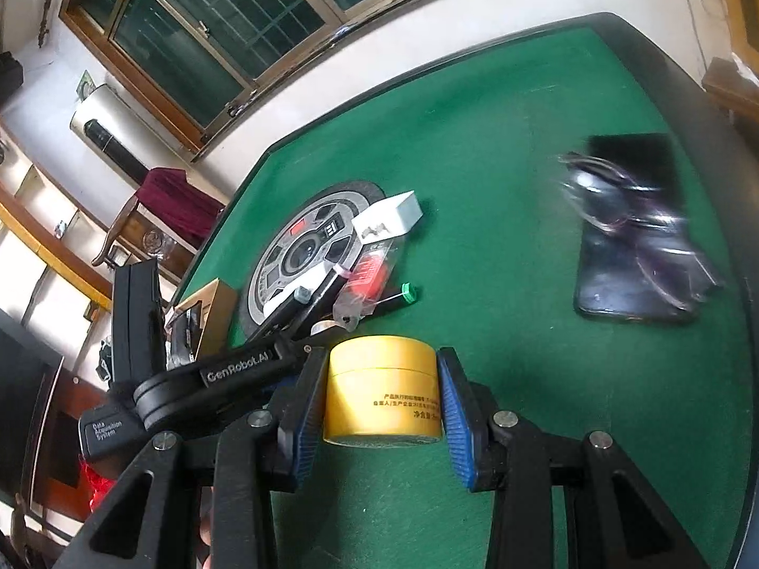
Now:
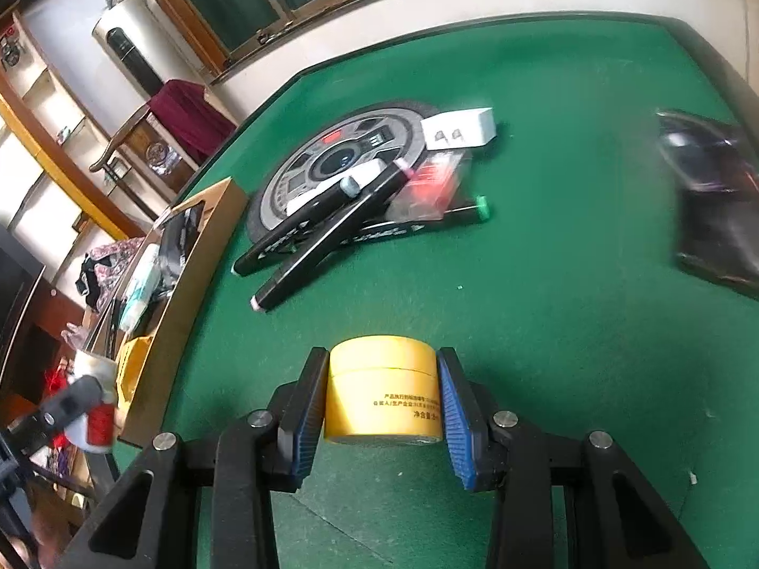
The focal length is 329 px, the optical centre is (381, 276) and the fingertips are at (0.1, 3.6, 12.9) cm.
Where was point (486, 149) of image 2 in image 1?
[413, 232]
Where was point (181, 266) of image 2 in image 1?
[192, 362]
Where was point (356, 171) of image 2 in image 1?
[308, 275]
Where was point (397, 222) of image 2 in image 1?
[340, 319]
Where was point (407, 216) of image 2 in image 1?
[347, 312]
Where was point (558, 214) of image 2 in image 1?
[473, 285]
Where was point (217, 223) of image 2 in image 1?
[215, 318]
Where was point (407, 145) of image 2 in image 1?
[354, 234]
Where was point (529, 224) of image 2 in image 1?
[449, 300]
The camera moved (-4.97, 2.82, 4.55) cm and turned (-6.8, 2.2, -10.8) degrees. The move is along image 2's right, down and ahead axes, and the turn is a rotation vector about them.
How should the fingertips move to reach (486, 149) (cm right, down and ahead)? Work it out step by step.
Match in image 1: (413, 232)
Lens distortion: too large to triangulate
Depth ≈ 22.7 cm
Right of the camera ≈ 8.0 cm
Down from the camera ≈ -9.7 cm
From the fingertips = (right, down, depth) - fingertips = (8.0, -9.7, 22.7) - (0.1, 3.6, 12.9) = (7.9, -13.3, 9.8) cm
If I closed now, would that point be between the fingertips? no
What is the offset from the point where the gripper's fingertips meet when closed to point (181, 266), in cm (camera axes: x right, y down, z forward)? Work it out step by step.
Match in image 1: (192, 362)
Lens distortion: too large to triangulate
Depth ≈ 28.5 cm
Right of the camera ≈ -19.9 cm
Down from the camera ≈ -1.0 cm
From the fingertips = (right, down, depth) - fingertips = (-19.9, -1.0, 28.5) - (0.1, 3.6, 12.9) = (-20.0, -4.6, 15.6) cm
If I closed now, would that point be between the fingertips? no
